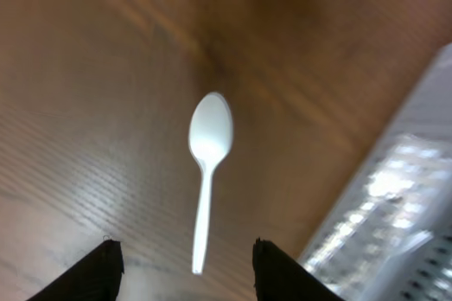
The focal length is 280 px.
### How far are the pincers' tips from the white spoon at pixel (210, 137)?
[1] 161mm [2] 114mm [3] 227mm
1

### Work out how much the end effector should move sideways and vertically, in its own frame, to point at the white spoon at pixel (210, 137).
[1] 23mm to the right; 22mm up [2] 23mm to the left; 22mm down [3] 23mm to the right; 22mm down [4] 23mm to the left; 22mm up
3

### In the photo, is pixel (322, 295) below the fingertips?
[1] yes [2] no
1

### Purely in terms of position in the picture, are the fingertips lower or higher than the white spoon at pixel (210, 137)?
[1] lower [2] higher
1

